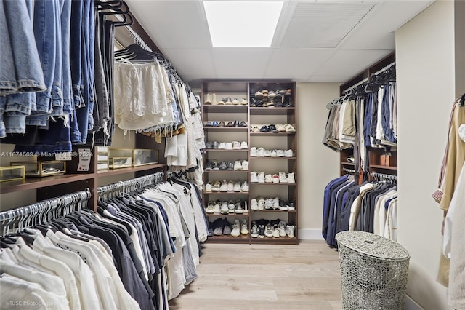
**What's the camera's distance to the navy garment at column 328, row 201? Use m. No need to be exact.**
3.5m.

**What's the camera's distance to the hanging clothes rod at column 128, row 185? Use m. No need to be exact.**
2.3m.

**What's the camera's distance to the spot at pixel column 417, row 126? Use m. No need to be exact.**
2.2m.

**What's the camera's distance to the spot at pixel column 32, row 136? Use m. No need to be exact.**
1.4m.

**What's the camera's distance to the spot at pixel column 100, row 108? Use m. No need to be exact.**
1.6m.

